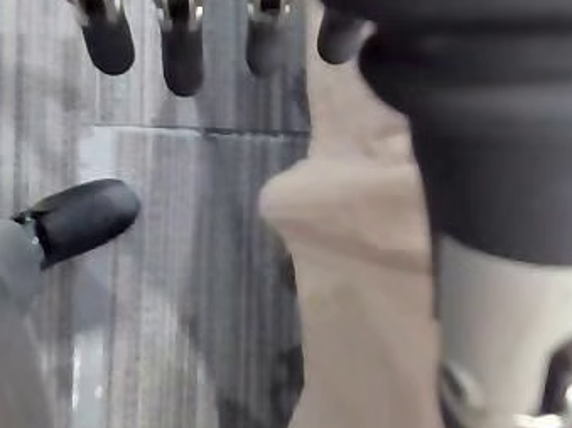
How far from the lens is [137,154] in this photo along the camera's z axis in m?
0.594

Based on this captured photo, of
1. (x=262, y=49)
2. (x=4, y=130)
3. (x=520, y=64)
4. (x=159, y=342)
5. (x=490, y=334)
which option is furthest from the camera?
(x=159, y=342)

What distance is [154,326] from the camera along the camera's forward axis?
0.609 metres

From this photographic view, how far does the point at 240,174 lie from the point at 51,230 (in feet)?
0.795

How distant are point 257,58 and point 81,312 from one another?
0.490 metres

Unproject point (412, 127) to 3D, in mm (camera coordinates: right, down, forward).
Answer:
(16, -11, 66)

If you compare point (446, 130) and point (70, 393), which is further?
point (70, 393)

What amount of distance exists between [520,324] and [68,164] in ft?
1.869

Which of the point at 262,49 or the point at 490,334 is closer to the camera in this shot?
the point at 490,334

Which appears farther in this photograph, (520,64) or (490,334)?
(490,334)

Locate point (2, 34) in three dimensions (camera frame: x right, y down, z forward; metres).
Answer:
(-0.323, -0.204, 0.530)

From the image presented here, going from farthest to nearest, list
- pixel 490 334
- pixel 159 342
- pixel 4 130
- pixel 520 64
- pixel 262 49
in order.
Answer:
pixel 159 342, pixel 4 130, pixel 262 49, pixel 490 334, pixel 520 64

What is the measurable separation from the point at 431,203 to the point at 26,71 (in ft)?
1.928

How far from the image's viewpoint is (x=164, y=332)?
2.014 feet

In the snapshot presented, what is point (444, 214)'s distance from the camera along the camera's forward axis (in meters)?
0.071

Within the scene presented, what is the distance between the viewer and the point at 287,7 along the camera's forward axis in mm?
147

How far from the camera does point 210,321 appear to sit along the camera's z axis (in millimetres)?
636

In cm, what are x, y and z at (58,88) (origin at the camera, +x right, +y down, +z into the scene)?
(-26.6, -14.6, 55.5)

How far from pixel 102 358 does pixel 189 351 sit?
0.103m

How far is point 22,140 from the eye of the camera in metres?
0.543

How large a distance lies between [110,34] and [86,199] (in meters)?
0.431

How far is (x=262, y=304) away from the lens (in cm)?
66.2

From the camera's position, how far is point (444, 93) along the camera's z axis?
59mm
